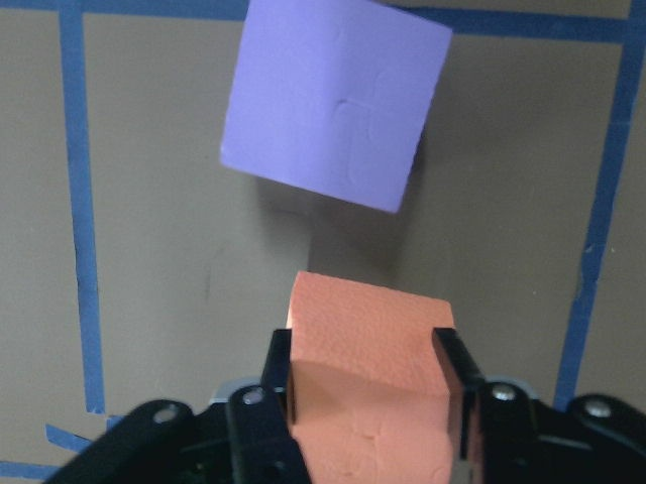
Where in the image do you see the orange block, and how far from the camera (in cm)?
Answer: [367, 334], 15 cm
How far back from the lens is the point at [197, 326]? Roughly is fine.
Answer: About 23 cm
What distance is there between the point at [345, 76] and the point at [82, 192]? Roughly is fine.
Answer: About 14 cm
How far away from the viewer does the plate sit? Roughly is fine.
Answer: No plate visible
